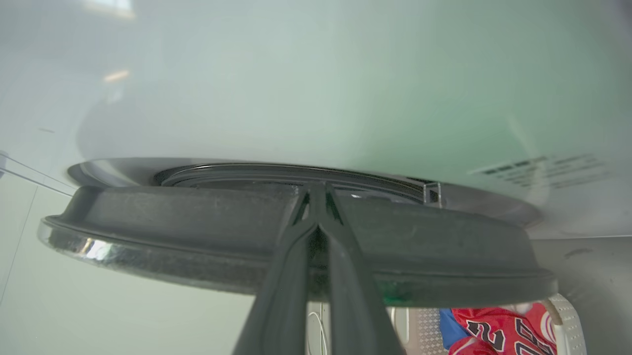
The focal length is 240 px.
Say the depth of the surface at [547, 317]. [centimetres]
37.6 centimetres
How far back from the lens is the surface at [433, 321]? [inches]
22.6 inches
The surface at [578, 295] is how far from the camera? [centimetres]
37.6 centimetres
